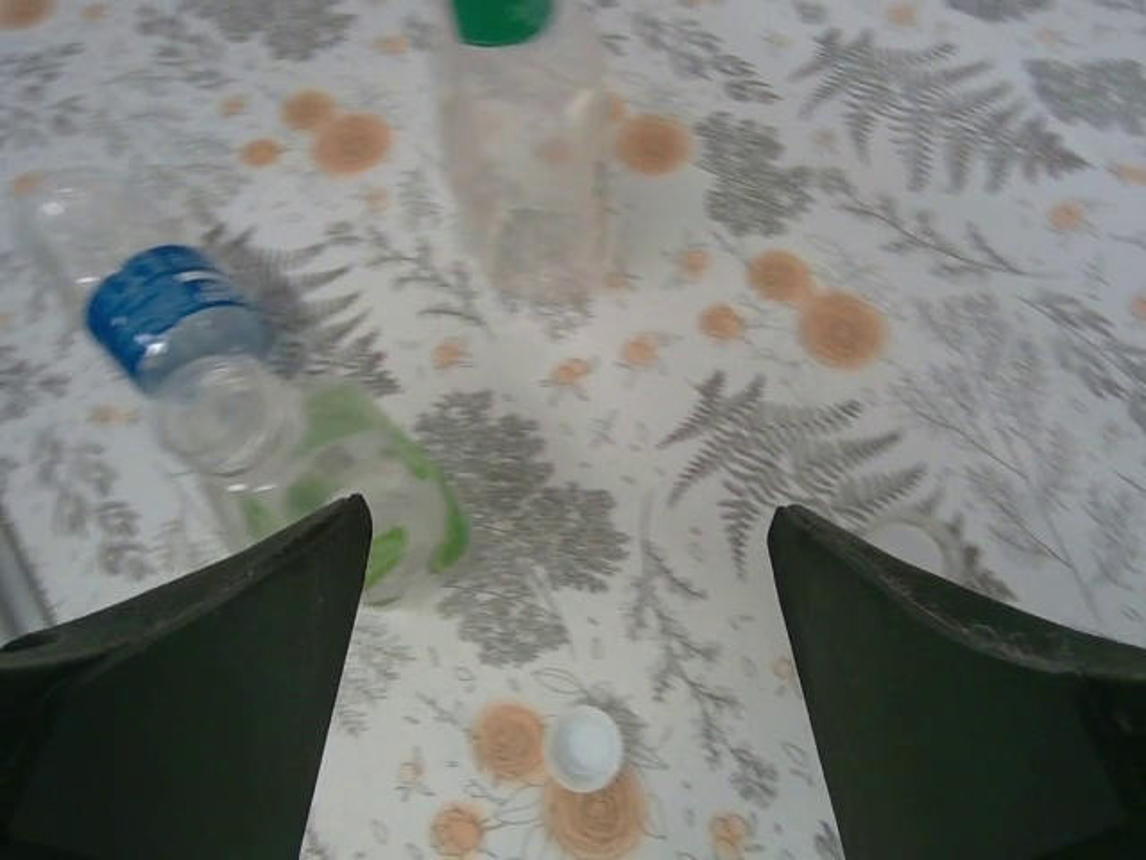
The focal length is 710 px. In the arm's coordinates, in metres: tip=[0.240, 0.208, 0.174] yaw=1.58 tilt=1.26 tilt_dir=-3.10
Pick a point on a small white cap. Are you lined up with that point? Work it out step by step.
Small white cap: pixel (584, 748)
Where the gripper would land if it went straight down: (607, 619)
Gap right in the image ≈ -0.009 m
Gap up in the image ≈ -0.050 m
Image right, in the arm's axes = (cos(yaw), sin(yaw)) = (cos(1.58), sin(1.58)) = (-0.009, 1.000)
Image up, in the arm's axes = (-sin(yaw), cos(yaw)) = (-1.000, -0.009)
Move = gap right · image right + gap up · image up = -0.009 · (-0.009, 1.000) + (-0.050) · (-1.000, -0.009) = (0.050, -0.009) m
Target = tip + move = (0.240, 0.208) + (0.050, -0.009) = (0.290, 0.199) m
Length of the move = √(0.050² + (-0.009)²) = 0.051 m
Lined up (within 0.02 m)? 0.051 ≥ 0.02, so no
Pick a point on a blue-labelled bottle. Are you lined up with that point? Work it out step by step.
Blue-labelled bottle: pixel (178, 323)
Where the gripper would land if it went straight down: (607, 619)
Gap right in the image ≈ -0.181 m
Gap up in the image ≈ 0.117 m
Image right, in the arm's axes = (cos(yaw), sin(yaw)) = (cos(1.58), sin(1.58)) = (-0.009, 1.000)
Image up, in the arm's axes = (-sin(yaw), cos(yaw)) = (-1.000, -0.009)
Move = gap right · image right + gap up · image up = -0.181 · (-0.009, 1.000) + 0.117 · (-1.000, -0.009) = (-0.115, -0.182) m
Target = tip + move = (0.240, 0.208) + (-0.115, -0.182) = (0.125, 0.026) m
Length of the move = √((-0.115)² + (-0.182)²) = 0.215 m
Lined up (within 0.02 m)? 0.215 ≥ 0.02, so no
